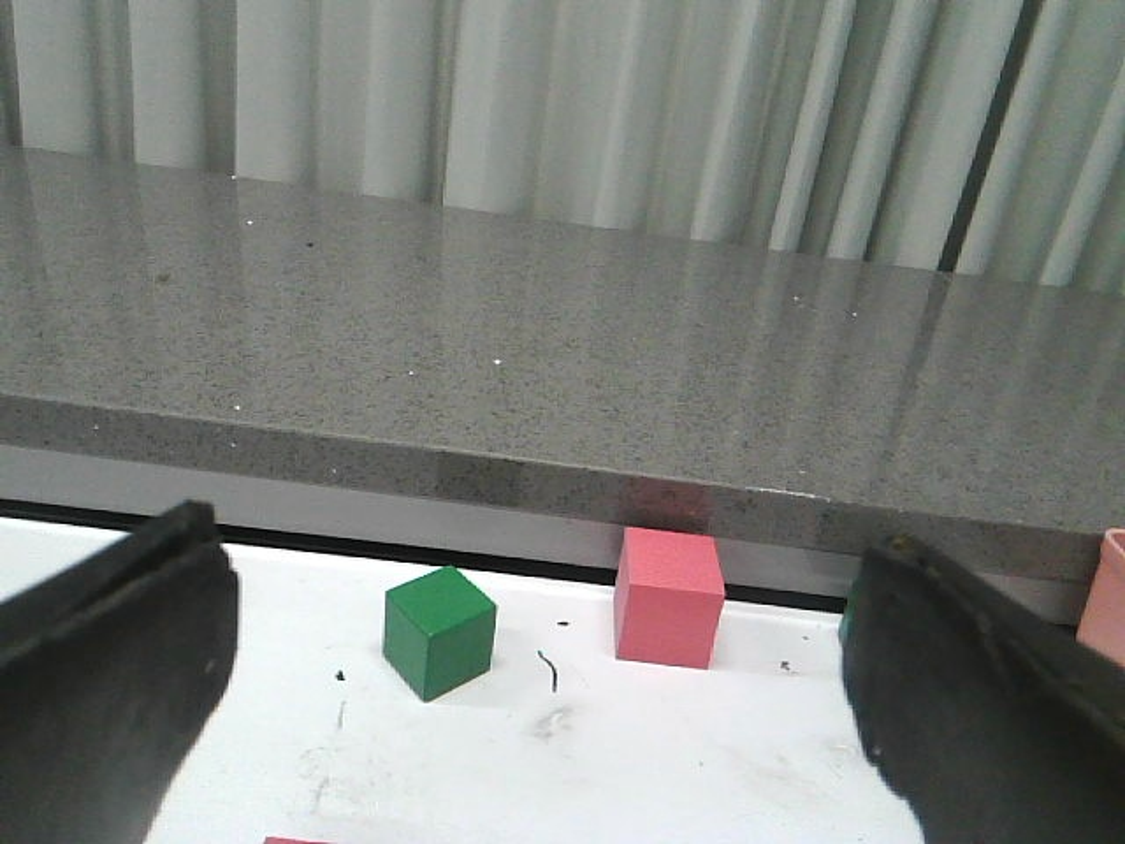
> Looking from the camera, where would a wedge on the pink cube seen at 670,593 stop it from drifting sideways into the green cube seen at 440,623, right or left?
left
> If a caption for this image read 'the pink cube seen at 670,593 is on the right, the green cube seen at 440,623 is on the left', would the caption contain an error?
no
